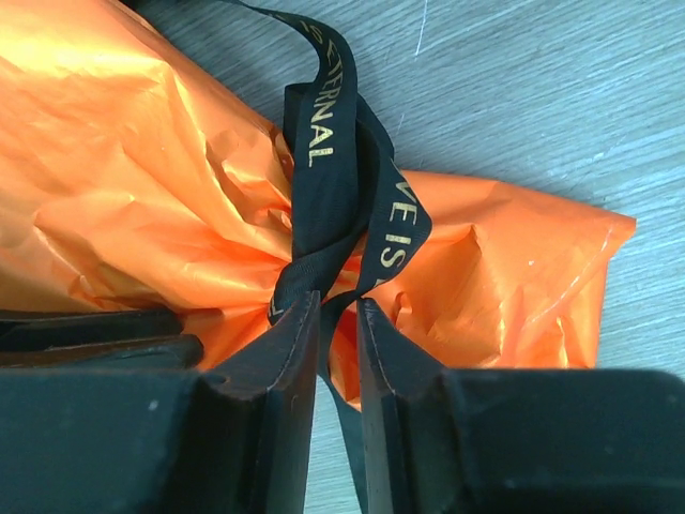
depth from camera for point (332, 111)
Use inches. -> 5.8 in
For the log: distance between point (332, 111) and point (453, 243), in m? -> 0.064 m
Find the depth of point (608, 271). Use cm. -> 19.4 cm
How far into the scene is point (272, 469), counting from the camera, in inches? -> 2.4 in
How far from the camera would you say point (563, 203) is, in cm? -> 15.9 cm
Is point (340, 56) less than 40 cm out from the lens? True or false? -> true
